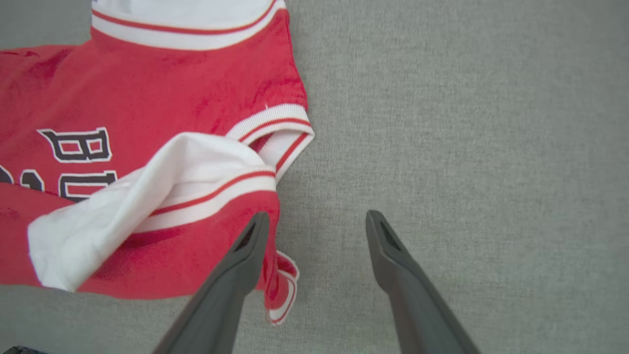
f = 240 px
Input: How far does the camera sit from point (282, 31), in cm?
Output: 16 cm
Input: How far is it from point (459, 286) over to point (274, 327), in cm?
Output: 11 cm
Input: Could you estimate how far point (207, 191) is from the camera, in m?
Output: 0.14 m
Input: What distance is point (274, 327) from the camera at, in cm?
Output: 14 cm
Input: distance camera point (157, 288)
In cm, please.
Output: 14 cm
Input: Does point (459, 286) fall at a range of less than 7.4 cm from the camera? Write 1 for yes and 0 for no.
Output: 0
